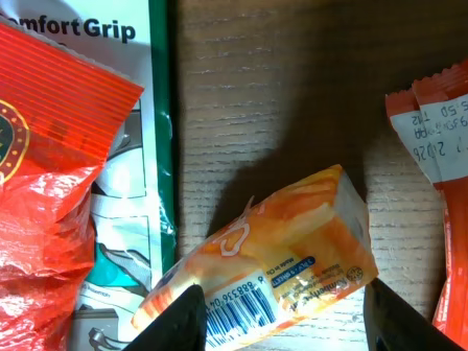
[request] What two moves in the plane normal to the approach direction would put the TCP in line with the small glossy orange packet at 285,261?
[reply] Right by 0.1 inches / up by 0.6 inches.
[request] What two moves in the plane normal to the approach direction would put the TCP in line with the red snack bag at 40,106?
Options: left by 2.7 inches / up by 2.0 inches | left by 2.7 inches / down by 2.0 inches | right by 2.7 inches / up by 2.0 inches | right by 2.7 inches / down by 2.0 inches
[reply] left by 2.7 inches / up by 2.0 inches
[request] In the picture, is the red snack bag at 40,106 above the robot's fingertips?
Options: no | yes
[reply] yes
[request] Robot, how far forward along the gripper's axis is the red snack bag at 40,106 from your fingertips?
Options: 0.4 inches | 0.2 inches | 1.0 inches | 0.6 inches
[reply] 1.0 inches
